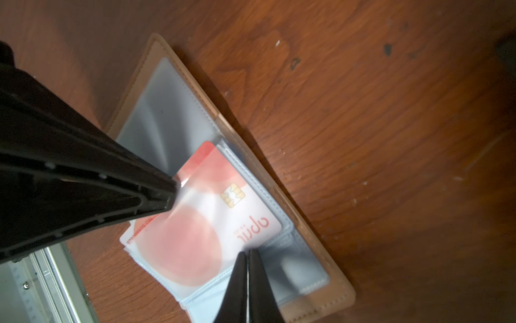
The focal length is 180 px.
The gripper tips — how far from the pale card at (201, 235)? In cm, please. Tell me briefly.
I'd put it at 3.2 centimeters.
